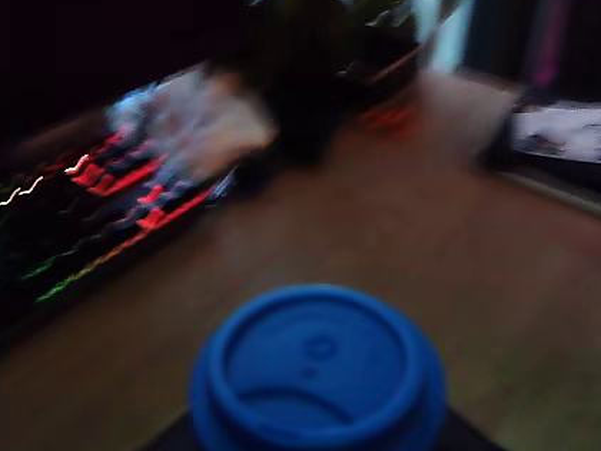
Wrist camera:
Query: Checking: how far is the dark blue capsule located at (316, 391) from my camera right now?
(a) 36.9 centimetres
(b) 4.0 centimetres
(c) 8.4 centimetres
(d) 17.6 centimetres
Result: c
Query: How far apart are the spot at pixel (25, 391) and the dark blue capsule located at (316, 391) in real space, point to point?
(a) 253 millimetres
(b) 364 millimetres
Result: b
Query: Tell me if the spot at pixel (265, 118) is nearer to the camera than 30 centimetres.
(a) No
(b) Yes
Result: a
